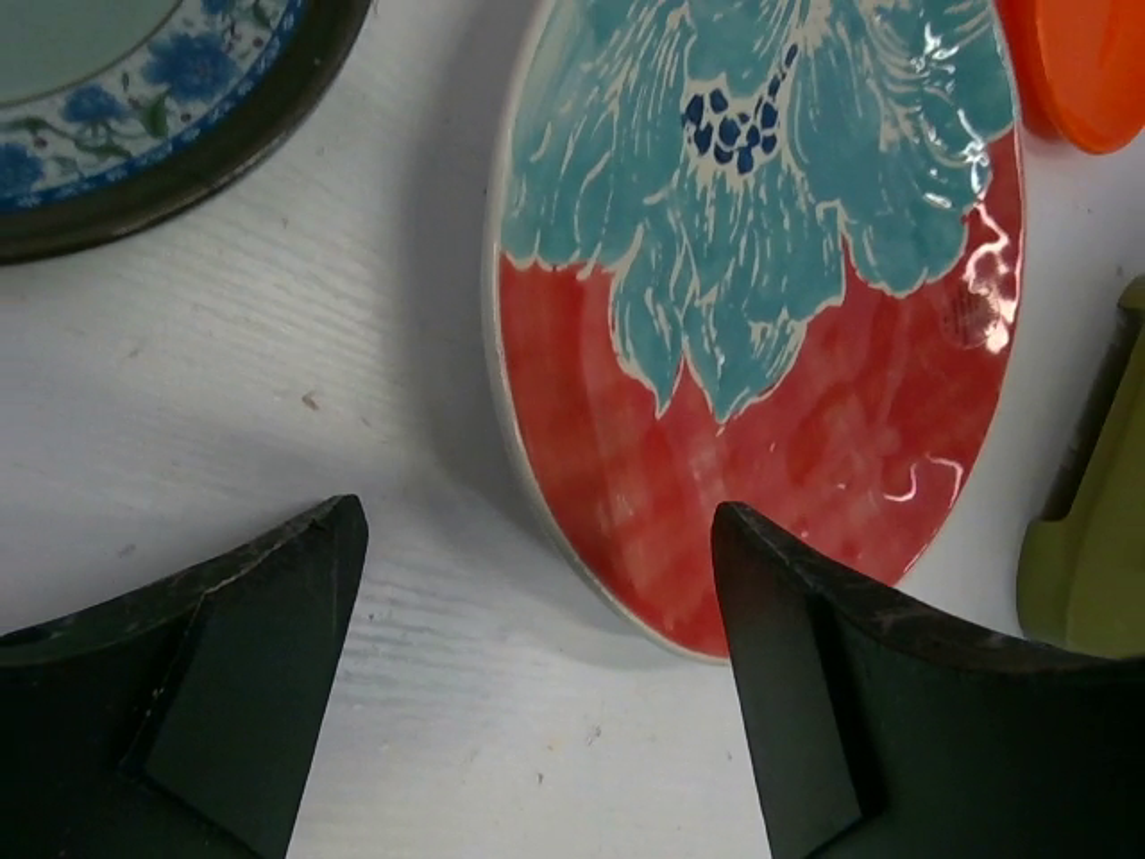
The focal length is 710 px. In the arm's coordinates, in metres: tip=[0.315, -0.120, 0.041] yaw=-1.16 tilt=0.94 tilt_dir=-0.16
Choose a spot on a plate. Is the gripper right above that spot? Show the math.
Plate: at (754, 246)
Where the gripper would land: (533, 515)
Offset right in the picture ≈ 0.081 m
Offset up in the picture ≈ 0.063 m
Picture right, in the arm's axes = (cos(yaw), sin(yaw)) = (cos(-1.16), sin(-1.16)) = (0.399, -0.917)
Picture up, in the arm's axes = (-sin(yaw), cos(yaw)) = (0.917, 0.399)
Move = offset right * picture right + offset up * picture up = 0.081 * (0.399, -0.917) + 0.063 * (0.917, 0.399) = (0.090, -0.049) m
Goal = tip + move = (0.315, -0.120) + (0.090, -0.049) = (0.405, -0.169) m
Distance to move = sqrt(0.090^2 + (-0.049)^2) = 0.102 m
Lined up (within 0.02 m)? 0.102 >= 0.02, so no
